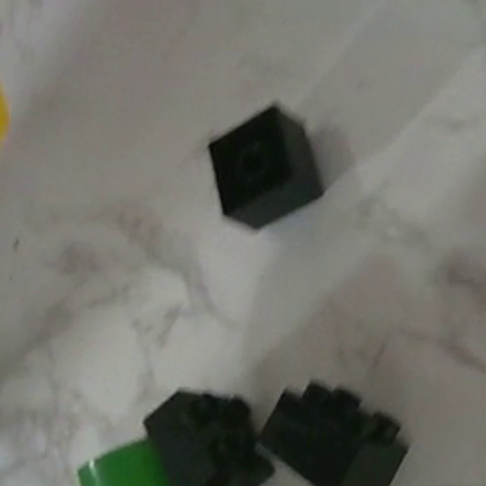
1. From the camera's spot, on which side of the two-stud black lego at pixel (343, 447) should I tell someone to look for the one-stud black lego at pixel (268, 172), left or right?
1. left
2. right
1. left
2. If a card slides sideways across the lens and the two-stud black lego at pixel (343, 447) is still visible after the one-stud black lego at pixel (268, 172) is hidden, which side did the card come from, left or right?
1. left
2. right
1. left
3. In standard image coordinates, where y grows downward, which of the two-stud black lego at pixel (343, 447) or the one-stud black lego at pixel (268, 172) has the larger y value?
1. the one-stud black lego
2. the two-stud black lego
2. the two-stud black lego
